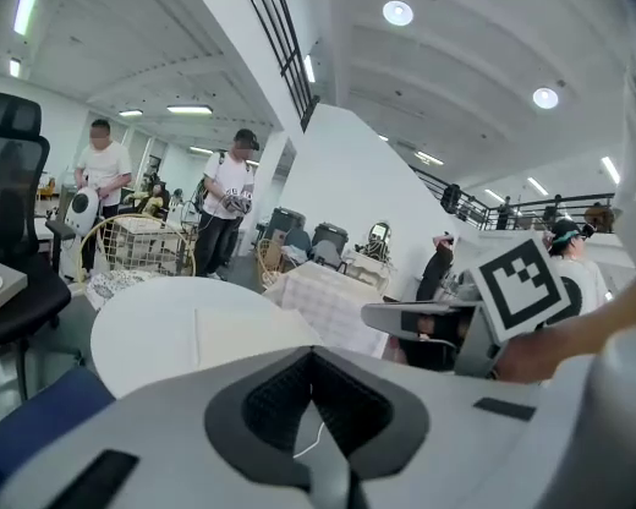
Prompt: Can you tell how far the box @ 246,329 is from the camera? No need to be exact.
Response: 0.32 m

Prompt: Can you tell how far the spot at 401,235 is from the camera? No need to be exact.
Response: 3.67 m

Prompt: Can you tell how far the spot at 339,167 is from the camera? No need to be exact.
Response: 3.66 m

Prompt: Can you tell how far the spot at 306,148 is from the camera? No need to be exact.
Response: 3.70 m

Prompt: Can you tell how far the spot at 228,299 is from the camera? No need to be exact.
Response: 0.53 m

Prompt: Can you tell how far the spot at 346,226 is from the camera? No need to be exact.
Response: 3.72 m

